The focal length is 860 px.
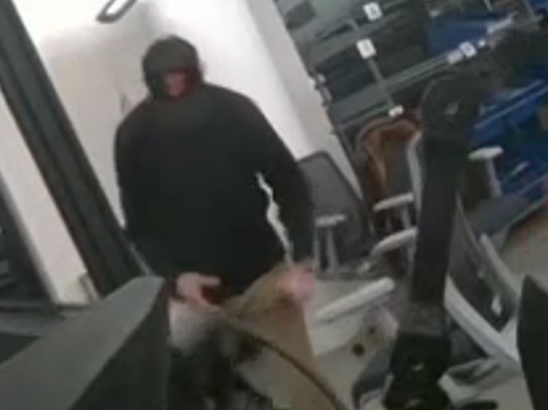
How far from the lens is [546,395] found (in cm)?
9.8

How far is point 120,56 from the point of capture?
4470mm

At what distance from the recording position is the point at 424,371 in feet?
3.164

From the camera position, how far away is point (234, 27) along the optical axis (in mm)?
4542

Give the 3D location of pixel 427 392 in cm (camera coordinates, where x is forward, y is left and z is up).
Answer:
(97.8, -17.4, -21.1)

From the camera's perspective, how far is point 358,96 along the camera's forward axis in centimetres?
469.3

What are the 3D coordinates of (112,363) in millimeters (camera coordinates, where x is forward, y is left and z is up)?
(80, 15, -15)

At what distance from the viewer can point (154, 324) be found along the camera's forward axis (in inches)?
3.66

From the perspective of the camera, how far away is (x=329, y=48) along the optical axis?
15.477 feet

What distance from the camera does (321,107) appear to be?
4.573 metres

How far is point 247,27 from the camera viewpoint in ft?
14.983
